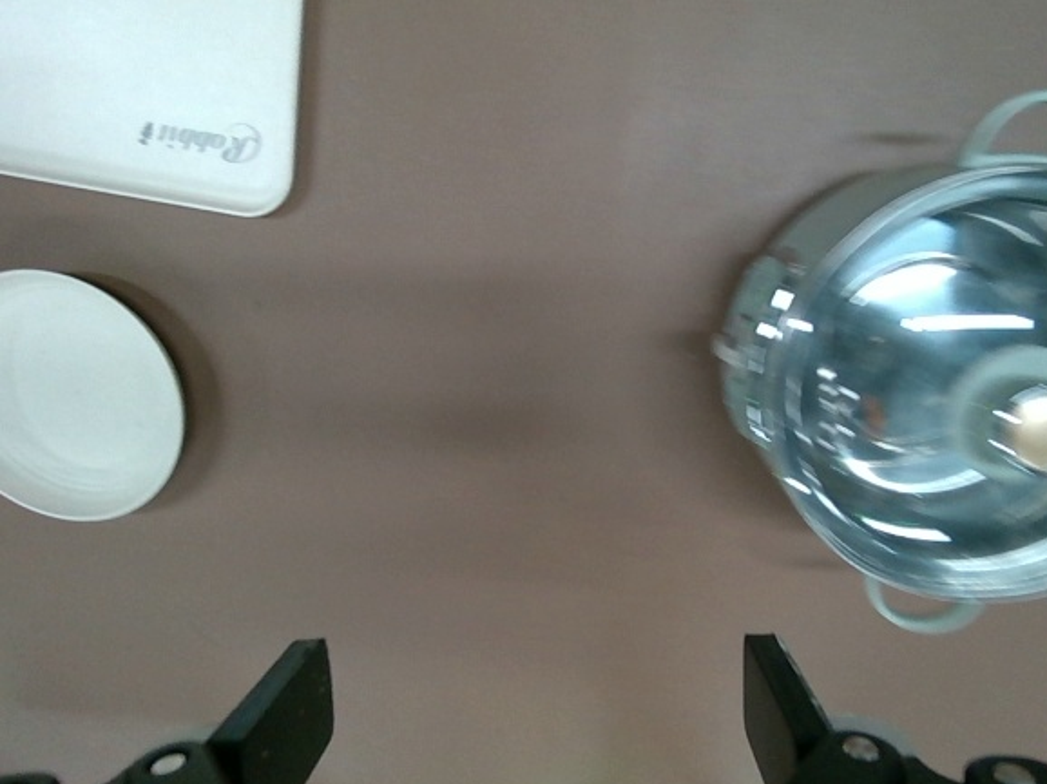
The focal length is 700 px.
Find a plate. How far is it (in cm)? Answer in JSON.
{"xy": [82, 392], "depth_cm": 55.4}
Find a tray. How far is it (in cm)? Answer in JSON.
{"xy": [145, 86], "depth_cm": 48.1}
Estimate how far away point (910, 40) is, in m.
0.44
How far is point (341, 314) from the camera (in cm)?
52.0
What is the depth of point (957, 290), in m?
0.43
